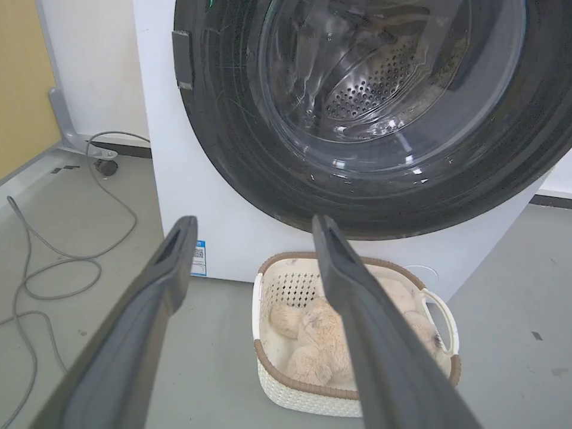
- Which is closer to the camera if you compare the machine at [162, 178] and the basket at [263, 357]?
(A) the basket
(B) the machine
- A
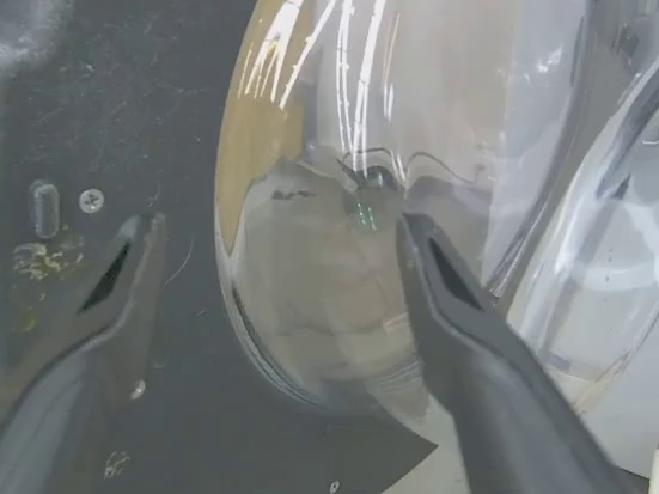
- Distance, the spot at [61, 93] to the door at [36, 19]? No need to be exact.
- 2cm
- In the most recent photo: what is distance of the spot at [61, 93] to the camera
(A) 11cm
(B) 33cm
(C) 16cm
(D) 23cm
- C
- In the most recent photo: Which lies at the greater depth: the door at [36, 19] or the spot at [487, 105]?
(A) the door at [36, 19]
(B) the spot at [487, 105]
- B
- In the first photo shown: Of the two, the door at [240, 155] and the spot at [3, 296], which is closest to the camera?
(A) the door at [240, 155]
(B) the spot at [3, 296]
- A
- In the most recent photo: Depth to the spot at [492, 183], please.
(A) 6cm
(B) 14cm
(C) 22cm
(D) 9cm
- C
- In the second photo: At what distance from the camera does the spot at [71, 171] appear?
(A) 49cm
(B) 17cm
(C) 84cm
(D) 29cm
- B
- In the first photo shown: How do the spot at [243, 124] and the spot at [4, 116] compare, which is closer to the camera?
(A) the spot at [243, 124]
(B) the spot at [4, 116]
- A
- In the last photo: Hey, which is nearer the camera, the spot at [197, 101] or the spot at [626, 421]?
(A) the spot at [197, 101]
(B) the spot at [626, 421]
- A
